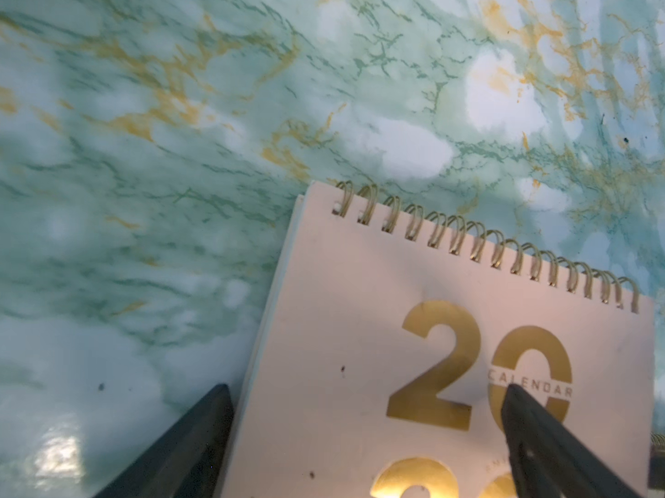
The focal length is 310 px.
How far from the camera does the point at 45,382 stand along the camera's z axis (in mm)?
91

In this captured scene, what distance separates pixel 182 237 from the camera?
10.0cm

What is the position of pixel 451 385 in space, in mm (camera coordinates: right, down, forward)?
(42, 44, 105)

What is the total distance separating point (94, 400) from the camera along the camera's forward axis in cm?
9.6

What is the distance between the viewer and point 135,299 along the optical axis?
0.098 meters

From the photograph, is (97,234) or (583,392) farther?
(583,392)

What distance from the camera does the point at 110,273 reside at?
0.311 ft

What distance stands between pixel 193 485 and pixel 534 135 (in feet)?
0.644

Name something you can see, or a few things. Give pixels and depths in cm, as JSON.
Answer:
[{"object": "peach cover", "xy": [336, 349], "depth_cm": 9.7}]

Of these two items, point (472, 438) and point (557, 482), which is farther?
point (472, 438)

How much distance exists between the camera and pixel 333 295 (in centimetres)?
9.8

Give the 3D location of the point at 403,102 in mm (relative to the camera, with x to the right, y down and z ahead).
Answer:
(30, -58, 122)

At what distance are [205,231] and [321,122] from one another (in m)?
0.054

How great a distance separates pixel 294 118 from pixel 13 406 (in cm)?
10.6

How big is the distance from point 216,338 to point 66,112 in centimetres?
7.3

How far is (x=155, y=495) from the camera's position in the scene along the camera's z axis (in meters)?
0.071

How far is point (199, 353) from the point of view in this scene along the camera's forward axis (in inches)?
4.14
